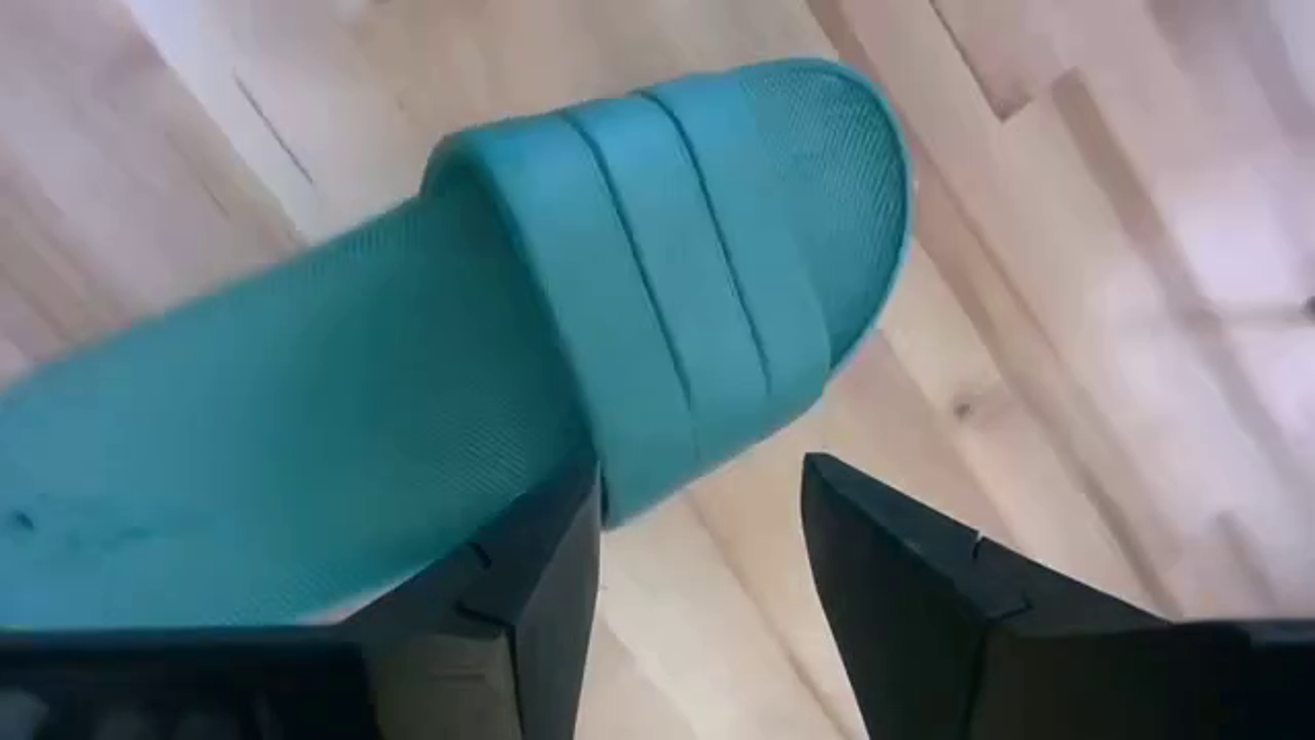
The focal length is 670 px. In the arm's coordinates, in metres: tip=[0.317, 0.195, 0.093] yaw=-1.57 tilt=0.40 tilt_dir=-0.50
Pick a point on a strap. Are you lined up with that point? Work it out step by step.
Strap: at (679, 268)
Where the gripper would land: (660, 446)
Offset right in the picture ≈ 0.004 m
Offset up in the picture ≈ 0.041 m
Picture right, in the arm's axes = (cos(yaw), sin(yaw)) = (cos(-1.57), sin(-1.57)) = (0.001, -1.000)
Picture up, in the arm's axes = (-sin(yaw), cos(yaw)) = (1.000, 0.001)
Move = offset right × picture right + offset up × picture up = 0.004 × (0.001, -1.000) + 0.041 × (1.000, 0.001) = (0.041, -0.004) m
New position = tip + move = (0.317, 0.195) + (0.041, -0.004) = (0.358, 0.191) m
Distance to move = √(0.041² + (-0.004)²) = 0.041 m
Lined up (within 0.02 m)? 0.041 ≥ 0.02, so no
